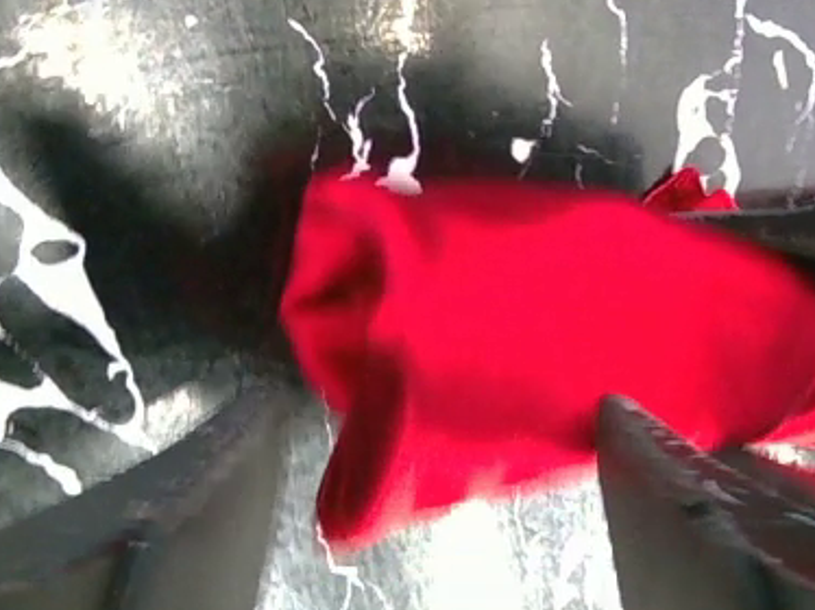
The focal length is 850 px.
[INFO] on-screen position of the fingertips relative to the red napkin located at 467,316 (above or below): below
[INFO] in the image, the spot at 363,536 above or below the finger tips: below
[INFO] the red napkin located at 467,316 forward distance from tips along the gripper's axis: 0.007 meters
